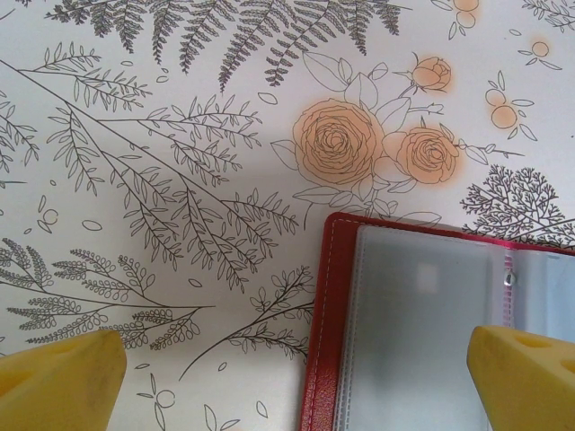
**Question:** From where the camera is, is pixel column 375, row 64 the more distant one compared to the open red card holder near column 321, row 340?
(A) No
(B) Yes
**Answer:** B

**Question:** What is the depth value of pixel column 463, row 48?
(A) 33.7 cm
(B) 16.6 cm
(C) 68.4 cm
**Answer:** B

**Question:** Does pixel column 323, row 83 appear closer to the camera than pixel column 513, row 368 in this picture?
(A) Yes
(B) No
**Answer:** B

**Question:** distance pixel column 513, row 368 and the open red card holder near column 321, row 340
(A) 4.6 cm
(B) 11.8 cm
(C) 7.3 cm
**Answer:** C

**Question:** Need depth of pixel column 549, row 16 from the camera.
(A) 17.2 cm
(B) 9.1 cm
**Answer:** A

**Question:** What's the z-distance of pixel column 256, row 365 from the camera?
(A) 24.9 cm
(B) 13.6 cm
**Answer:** B

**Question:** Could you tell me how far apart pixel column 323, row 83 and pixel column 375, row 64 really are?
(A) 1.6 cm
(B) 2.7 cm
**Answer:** B

